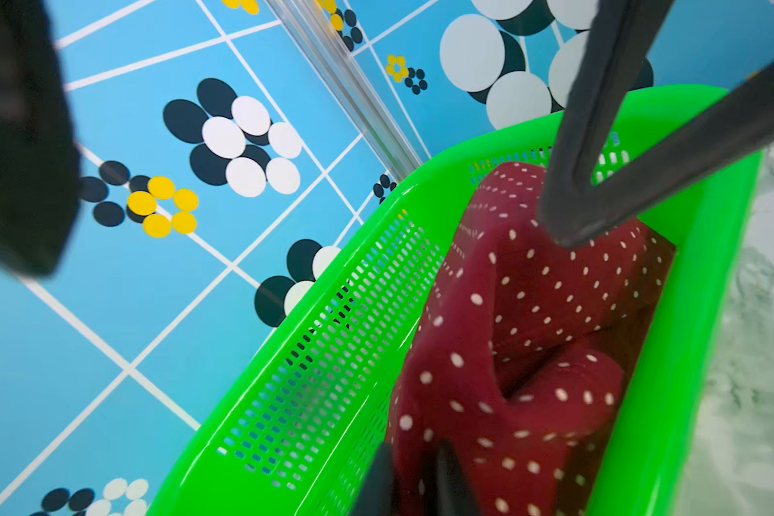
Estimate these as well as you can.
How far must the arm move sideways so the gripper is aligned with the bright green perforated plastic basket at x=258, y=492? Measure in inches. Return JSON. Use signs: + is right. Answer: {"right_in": -4.5}
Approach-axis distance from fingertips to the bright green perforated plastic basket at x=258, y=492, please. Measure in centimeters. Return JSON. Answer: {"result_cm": 9.3}
